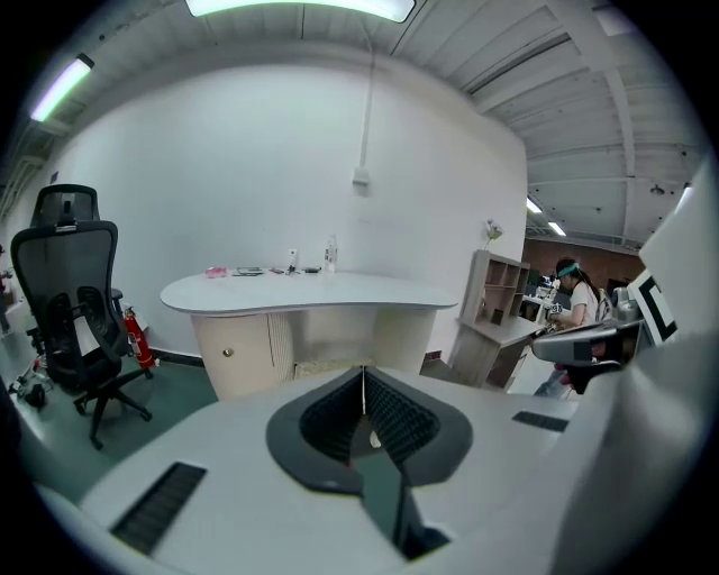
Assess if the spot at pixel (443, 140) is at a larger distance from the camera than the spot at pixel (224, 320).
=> yes
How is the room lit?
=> It is lit by bright tube-style lights on the ceiling.
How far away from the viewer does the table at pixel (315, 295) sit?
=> roughly 510 mm
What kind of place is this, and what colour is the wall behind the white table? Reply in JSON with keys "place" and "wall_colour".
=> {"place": "indoor office or workshop", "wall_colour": "white"}
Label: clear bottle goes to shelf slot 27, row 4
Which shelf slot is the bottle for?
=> Slot 27
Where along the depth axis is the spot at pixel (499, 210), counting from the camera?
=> roughly 1216 mm
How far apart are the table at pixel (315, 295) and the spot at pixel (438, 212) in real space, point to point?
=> roughly 1024 mm
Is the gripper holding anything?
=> No, the gripper doesn't appear to be holding anything.
